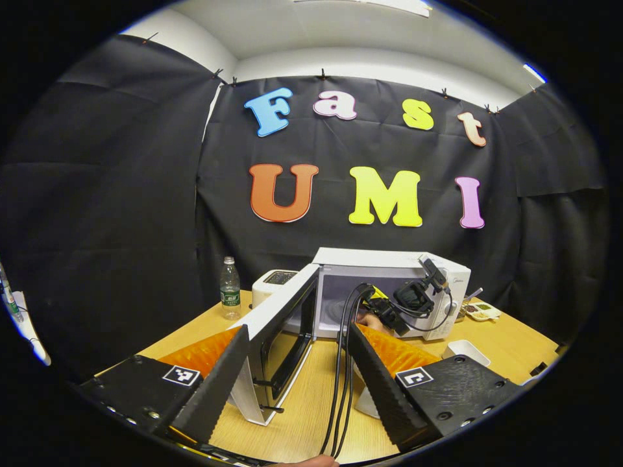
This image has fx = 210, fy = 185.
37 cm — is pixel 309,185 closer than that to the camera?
Nope.
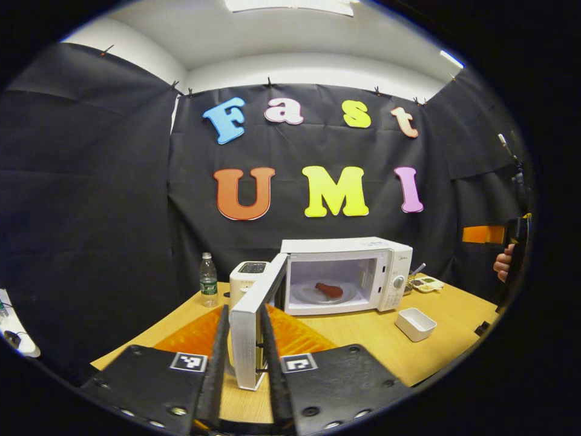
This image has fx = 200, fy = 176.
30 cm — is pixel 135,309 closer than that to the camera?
Nope.
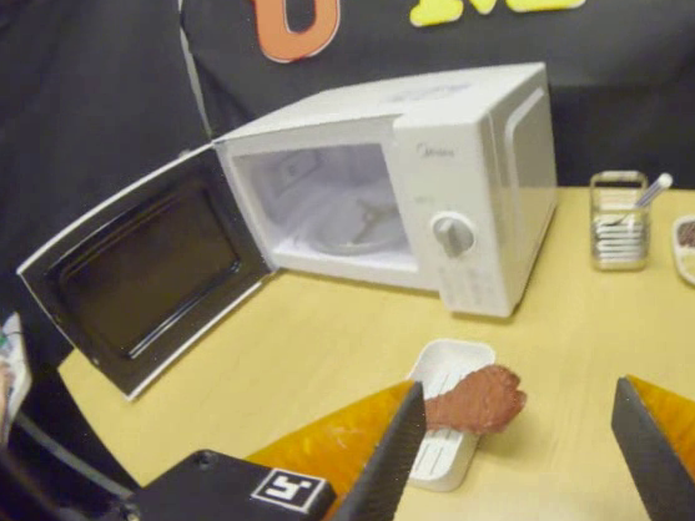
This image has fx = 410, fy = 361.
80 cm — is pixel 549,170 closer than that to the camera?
Yep.
